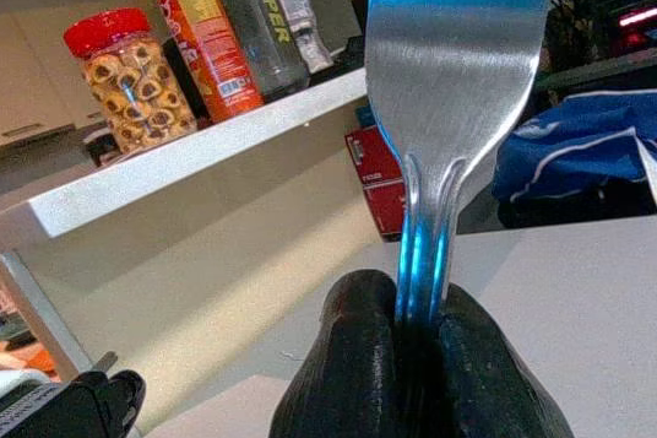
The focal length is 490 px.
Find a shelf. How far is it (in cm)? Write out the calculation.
Location: (205, 146)
Edge pixels: (162, 146), (176, 181)
Span in pixels = √((176 − 162)² + (181 − 146)²) = 38 px
Actual span ≈ 3.4 cm
Depth = focal length × actual span / span in pixels = 490 × 3.4 / 38 = 43.8 cm
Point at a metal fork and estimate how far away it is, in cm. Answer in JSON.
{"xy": [455, 79], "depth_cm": 9.4}
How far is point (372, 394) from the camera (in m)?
0.061
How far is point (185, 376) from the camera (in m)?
0.681
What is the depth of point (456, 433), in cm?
6.1
